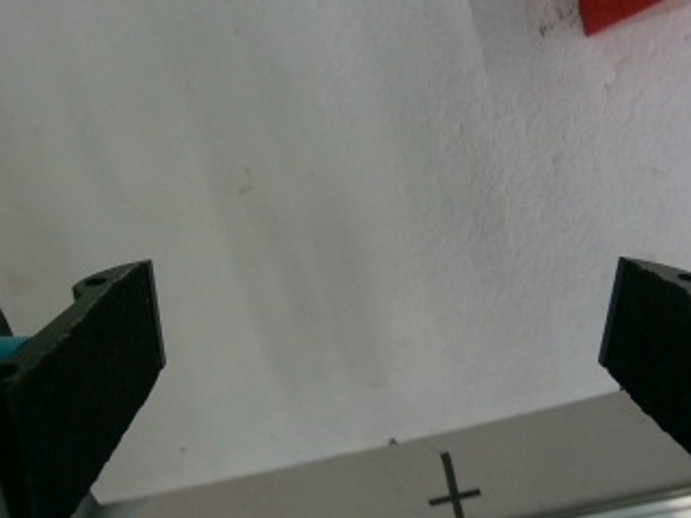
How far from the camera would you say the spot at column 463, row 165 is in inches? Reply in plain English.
The estimated depth of the spot at column 463, row 165 from the camera is 5.9 inches.
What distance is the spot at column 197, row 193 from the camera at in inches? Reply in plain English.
From where the picture was taken, the spot at column 197, row 193 is about 6.0 inches away.
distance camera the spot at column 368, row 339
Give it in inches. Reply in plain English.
Judging by eye, the spot at column 368, row 339 is 6.5 inches from the camera.
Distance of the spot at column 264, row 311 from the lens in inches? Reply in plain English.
The camera sees the spot at column 264, row 311 at a depth of 6.4 inches.
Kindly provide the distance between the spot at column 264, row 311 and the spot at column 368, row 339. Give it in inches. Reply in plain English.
As the crow flies, the spot at column 264, row 311 to the spot at column 368, row 339 is 1.5 inches.
